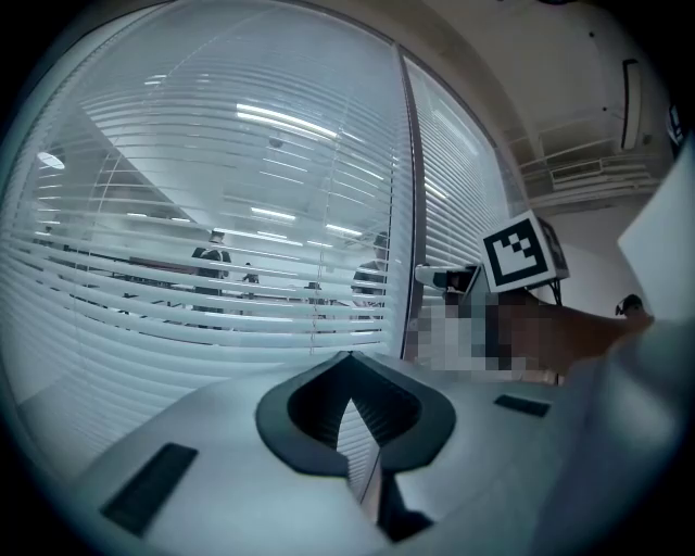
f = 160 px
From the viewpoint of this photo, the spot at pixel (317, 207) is 22.8 cm away.
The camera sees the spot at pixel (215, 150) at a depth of 15.5 cm.
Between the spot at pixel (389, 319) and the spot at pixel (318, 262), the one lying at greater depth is the spot at pixel (389, 319).
